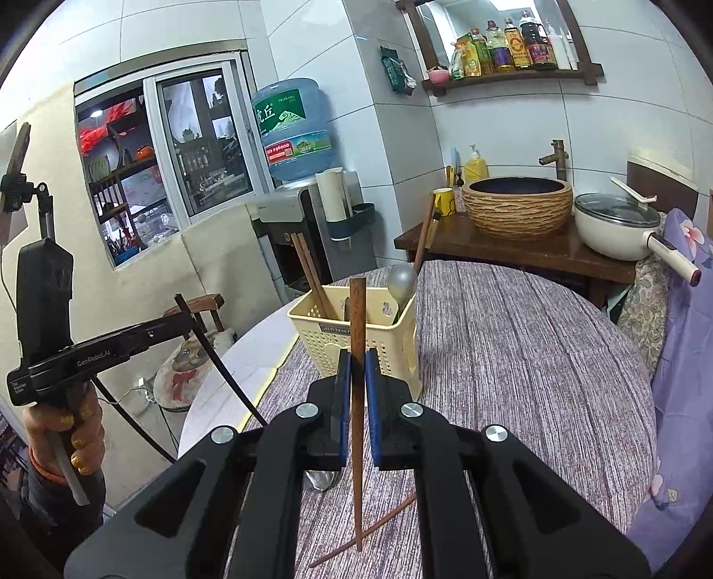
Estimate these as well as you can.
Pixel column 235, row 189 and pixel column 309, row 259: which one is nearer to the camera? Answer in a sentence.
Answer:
Comparing pixel column 235, row 189 with pixel column 309, row 259, the nearer to the camera is pixel column 309, row 259.
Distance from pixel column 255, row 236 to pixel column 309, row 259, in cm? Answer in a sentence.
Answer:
The actual distance between pixel column 309, row 259 and pixel column 255, row 236 is close to 84.6 centimeters.
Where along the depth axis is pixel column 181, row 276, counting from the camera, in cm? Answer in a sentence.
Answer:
In this image, the depth of pixel column 181, row 276 is roughly 89.4 centimeters.
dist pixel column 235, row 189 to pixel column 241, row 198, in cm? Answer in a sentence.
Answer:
The straight-line distance between pixel column 235, row 189 and pixel column 241, row 198 is 5.4 centimeters.
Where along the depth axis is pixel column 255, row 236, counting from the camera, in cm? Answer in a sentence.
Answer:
Pixel column 255, row 236 sits 109.9 centimeters from the camera.
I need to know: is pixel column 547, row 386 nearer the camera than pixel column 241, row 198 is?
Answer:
Yes.
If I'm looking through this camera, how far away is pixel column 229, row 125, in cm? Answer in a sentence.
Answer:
Pixel column 229, row 125 is at a depth of 96.0 centimeters.
